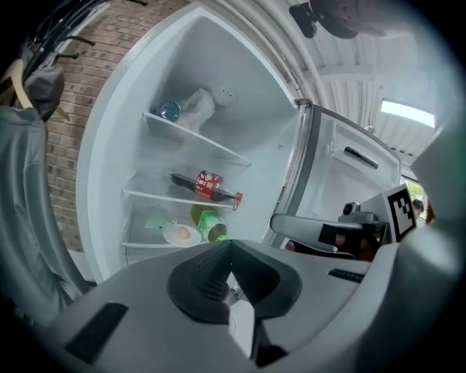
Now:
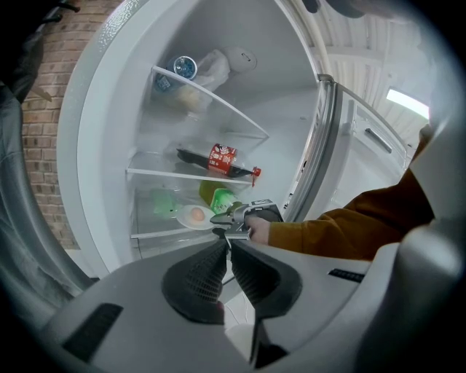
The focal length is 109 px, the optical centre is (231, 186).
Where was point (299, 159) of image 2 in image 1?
[279, 185]
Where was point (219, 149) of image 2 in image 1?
[204, 176]
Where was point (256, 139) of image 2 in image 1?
[241, 166]
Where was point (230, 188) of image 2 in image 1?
[217, 210]
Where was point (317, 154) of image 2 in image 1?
[294, 179]
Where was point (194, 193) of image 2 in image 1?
[185, 213]
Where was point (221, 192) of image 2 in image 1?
[207, 214]
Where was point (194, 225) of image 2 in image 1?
[178, 242]
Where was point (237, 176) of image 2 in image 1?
[221, 200]
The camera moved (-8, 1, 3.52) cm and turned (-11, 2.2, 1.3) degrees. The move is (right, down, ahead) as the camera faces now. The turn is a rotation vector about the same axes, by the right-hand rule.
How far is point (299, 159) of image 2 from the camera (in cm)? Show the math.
In image 1: (279, 185)
Lens distortion: too large to triangulate
Depth ~ 32.2 cm
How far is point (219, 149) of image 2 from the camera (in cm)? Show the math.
In image 1: (204, 176)
Lens distortion: small
Corrected for the turn = (204, 176) rotated by (11, -2.2, -1.3) degrees = (198, 155)
Shift in x = 198 - 219 = -21 px
Pixels from centre = 198 - 231 = -33 px
Depth = (focal length * move right - pixels from centre * move ahead) / shift = (109 * (-8) - (-33) * 3.52) / (-21) = (-872 - (-116.16)) / (-21) = -755.84 / (-21) = 36.0 cm
